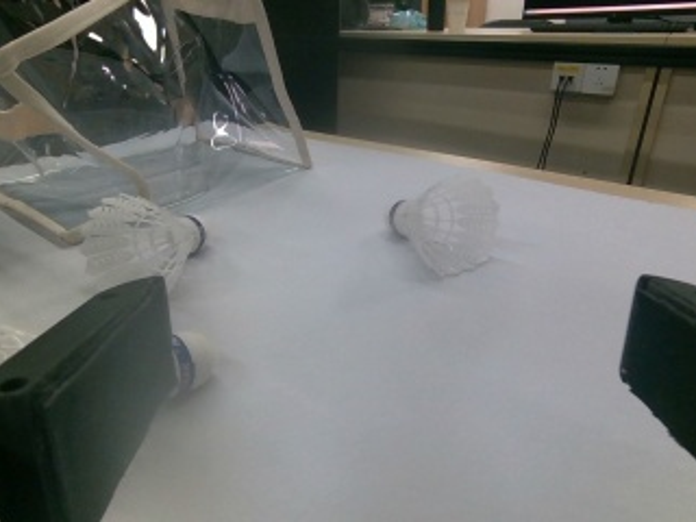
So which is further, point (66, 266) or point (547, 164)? point (547, 164)
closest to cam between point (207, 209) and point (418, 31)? point (207, 209)
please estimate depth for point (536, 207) 0.385 m
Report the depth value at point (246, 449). 0.183 m
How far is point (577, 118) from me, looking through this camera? 1.426 m
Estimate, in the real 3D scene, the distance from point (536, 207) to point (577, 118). 1.239 m
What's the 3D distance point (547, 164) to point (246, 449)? 1.565 m
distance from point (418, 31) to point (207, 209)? 1.499 m
